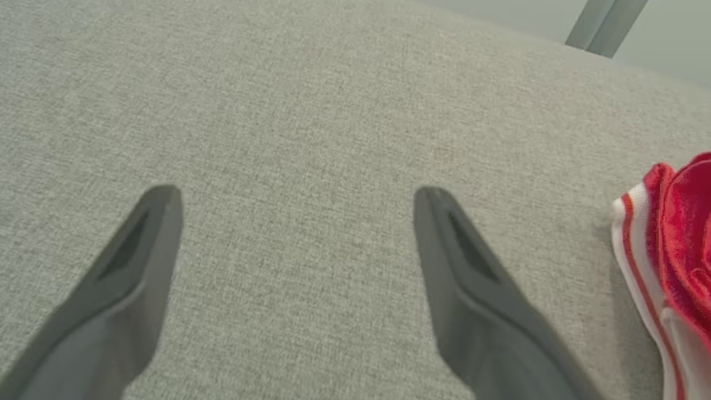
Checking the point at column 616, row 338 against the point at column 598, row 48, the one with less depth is the point at column 616, row 338.
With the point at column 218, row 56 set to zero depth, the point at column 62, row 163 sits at -3 inches.
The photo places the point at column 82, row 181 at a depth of 9 inches.
